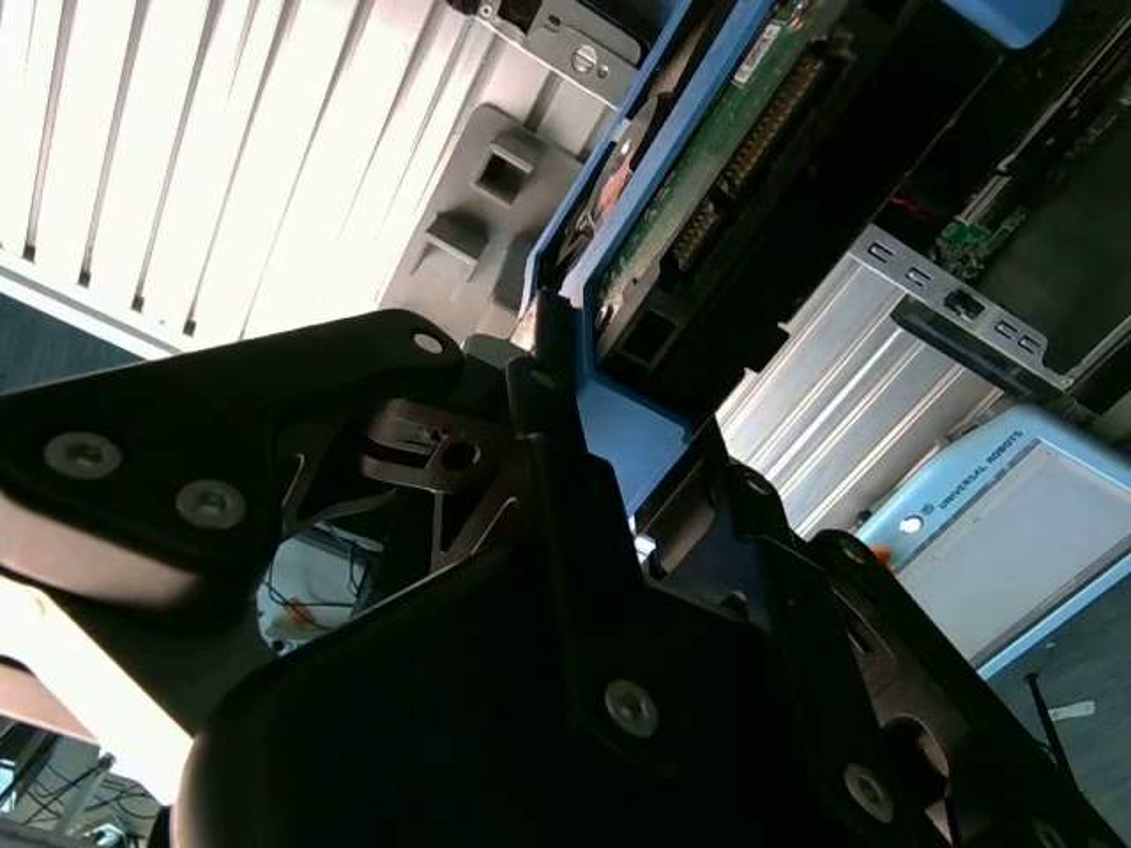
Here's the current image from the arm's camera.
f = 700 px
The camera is 0.479 m above the work surface.
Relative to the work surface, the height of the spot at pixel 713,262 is 0.357 m.
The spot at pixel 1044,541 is 0.027 m above the work surface.
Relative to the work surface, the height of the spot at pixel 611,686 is 0.434 m.
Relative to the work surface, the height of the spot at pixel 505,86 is 0.000 m.
